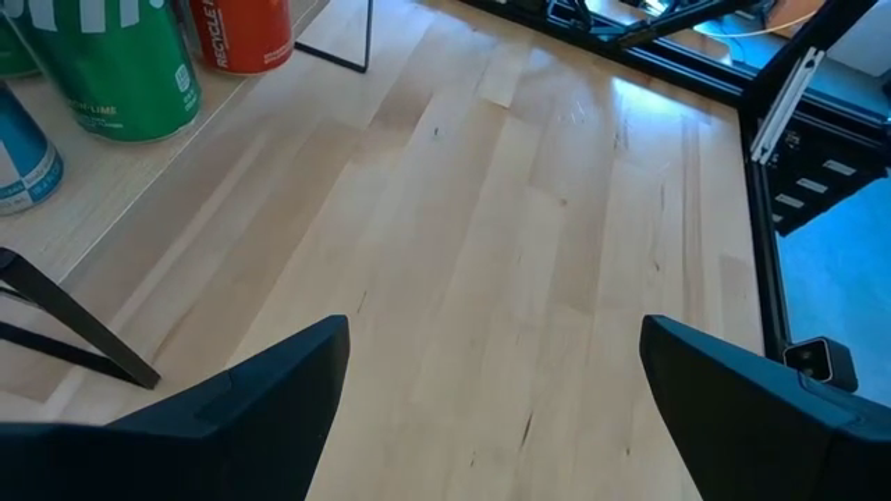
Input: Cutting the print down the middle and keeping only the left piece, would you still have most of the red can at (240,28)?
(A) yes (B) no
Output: A
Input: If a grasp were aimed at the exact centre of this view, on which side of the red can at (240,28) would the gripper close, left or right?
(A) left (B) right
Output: B
